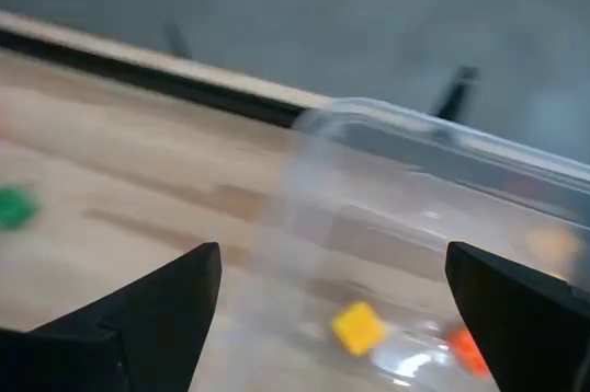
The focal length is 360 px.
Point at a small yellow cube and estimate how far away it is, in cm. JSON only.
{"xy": [359, 327], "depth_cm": 27.3}
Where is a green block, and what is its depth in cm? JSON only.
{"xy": [10, 209], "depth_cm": 33.9}
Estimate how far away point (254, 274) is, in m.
0.321
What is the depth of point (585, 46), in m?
1.196
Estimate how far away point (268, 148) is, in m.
0.348
